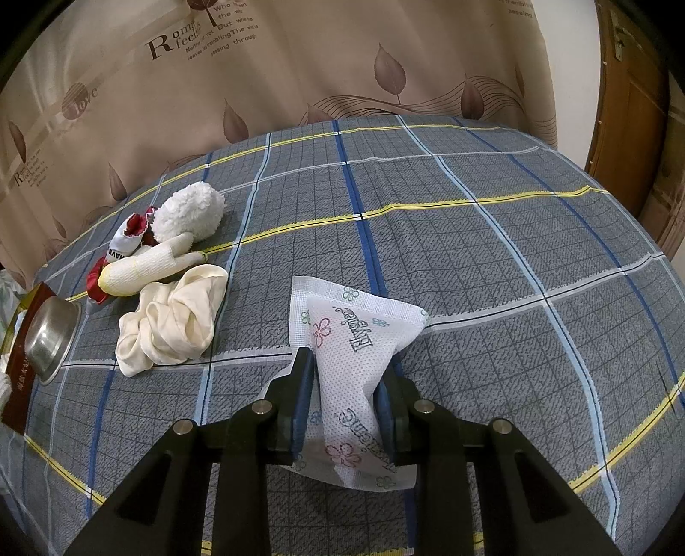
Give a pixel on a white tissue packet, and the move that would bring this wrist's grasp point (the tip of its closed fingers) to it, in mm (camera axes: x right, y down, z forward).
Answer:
(355,338), offset (5, -17, -26)

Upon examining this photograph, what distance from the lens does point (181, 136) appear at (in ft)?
1.110

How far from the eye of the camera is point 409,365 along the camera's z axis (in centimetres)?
12.1

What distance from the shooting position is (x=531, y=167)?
0.229 m

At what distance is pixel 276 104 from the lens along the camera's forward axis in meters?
0.334

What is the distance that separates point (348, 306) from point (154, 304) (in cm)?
11.9

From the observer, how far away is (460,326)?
130mm

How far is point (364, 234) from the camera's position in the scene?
0.189 meters

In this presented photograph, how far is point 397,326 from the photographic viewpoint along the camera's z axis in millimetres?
112

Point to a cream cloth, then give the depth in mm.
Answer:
(171, 321), 131 mm

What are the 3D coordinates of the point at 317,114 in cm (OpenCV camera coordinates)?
(-3.9, -28.8, 36.2)

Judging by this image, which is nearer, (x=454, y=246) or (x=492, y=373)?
(x=492, y=373)

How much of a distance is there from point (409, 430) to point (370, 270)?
0.110 m

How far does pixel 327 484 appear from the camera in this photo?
90 mm

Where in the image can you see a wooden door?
[634, 107]

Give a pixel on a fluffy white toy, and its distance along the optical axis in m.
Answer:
(189, 214), 0.184 m

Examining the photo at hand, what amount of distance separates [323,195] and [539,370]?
21.9 centimetres

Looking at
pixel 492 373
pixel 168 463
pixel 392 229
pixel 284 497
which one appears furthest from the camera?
pixel 392 229

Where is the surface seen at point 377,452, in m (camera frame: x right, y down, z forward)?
(0.014, 0.060, 0.083)

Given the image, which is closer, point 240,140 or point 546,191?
point 546,191

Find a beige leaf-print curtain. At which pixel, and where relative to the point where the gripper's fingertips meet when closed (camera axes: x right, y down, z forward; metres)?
[300, 64], offset (-0.064, -0.382, 0.161)

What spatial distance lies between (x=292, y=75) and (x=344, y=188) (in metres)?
0.256
